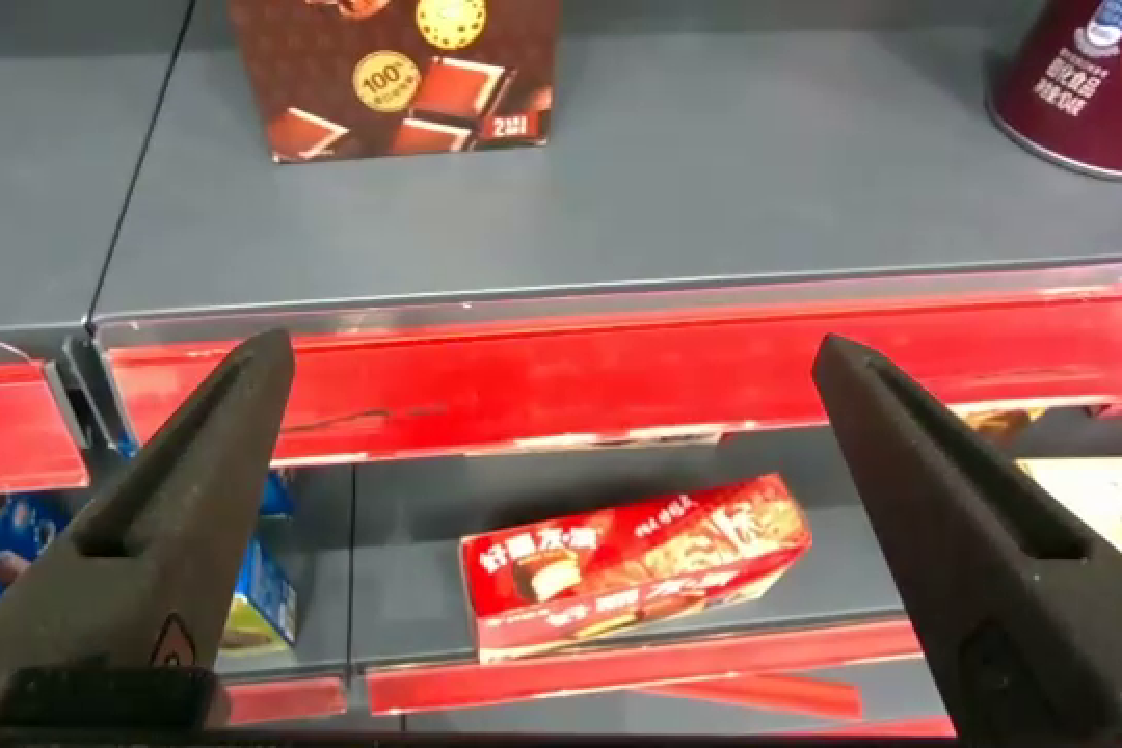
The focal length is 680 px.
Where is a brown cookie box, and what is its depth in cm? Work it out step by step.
Position in the image: (402, 75)
Endpoints: (252, 81), (551, 81)
Apparent span = 551 - 252 = 299 px
Actual span ≈ 9.1 cm
Distance = focal length · actual span / apparent span = 680 · 9.1 / 299 = 20.7 cm
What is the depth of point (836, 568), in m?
0.580
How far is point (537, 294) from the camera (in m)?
0.194
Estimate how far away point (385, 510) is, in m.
0.603
